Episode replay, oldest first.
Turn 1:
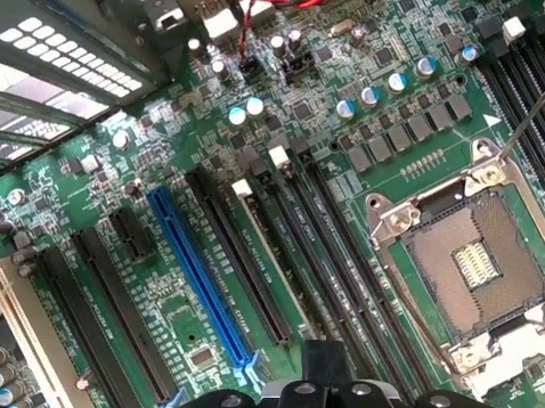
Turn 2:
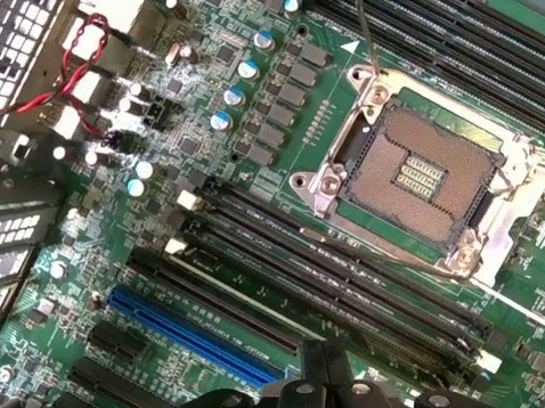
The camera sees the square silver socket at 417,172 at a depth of 8.1 inches.
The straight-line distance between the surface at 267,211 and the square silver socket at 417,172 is 2.8 inches.
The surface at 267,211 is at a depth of 8.2 inches.
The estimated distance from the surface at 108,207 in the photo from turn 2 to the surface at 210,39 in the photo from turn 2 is 3.7 inches.
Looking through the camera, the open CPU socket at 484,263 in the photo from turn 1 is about 8.2 inches away.
